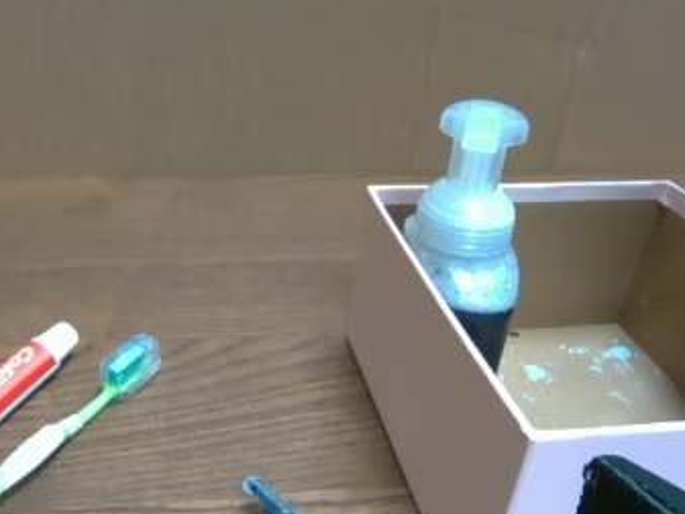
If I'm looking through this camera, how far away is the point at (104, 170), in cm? 58.5
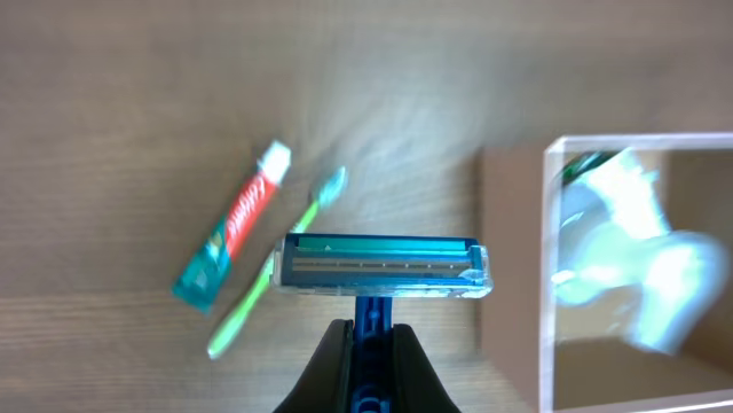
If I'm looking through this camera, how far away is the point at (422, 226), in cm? 32.6
